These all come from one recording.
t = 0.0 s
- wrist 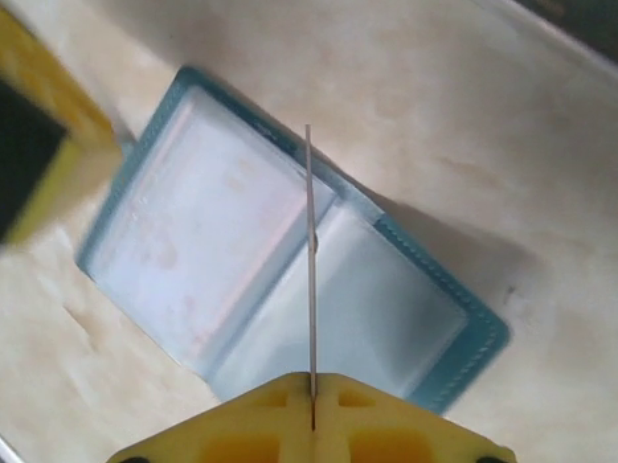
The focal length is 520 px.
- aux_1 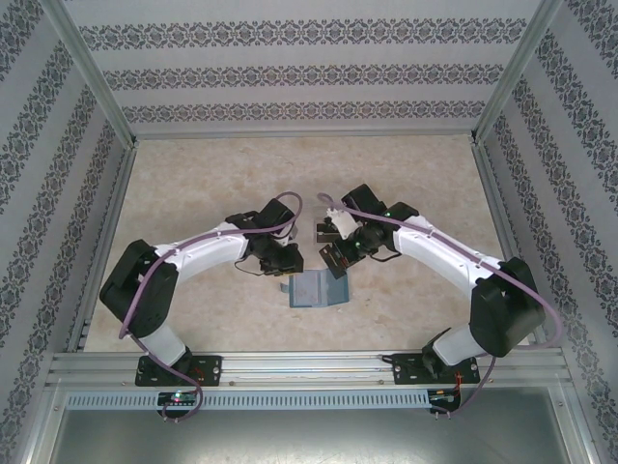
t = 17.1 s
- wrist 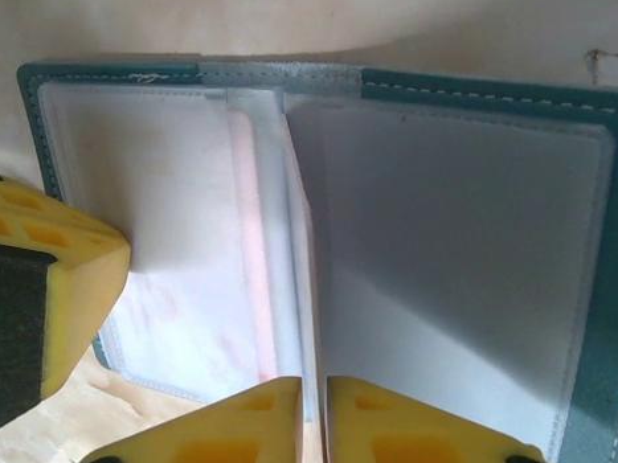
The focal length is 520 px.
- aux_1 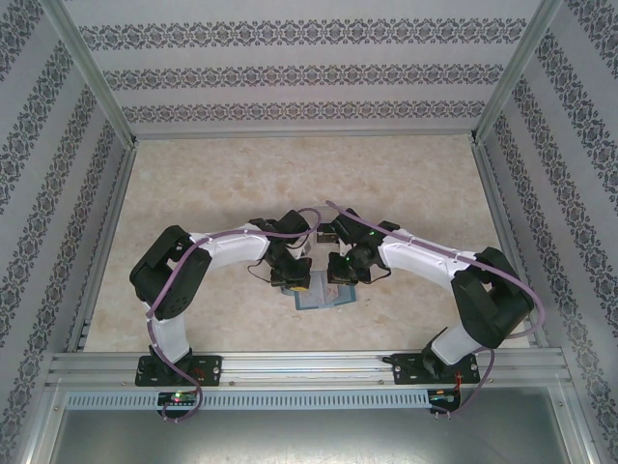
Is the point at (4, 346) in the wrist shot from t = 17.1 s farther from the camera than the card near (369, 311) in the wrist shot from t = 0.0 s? Nope.
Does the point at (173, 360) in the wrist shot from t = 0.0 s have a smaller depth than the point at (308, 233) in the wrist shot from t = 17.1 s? Nope.
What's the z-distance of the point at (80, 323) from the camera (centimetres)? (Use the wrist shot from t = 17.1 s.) 12.0 cm.
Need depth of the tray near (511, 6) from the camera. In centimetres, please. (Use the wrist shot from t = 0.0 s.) 16.6 cm.
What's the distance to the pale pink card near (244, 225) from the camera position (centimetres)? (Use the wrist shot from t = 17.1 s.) 12.6 cm.
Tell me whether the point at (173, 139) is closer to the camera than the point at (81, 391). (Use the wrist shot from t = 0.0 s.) Yep.
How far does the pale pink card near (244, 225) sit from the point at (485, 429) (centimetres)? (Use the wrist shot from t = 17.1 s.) 7.3 cm.
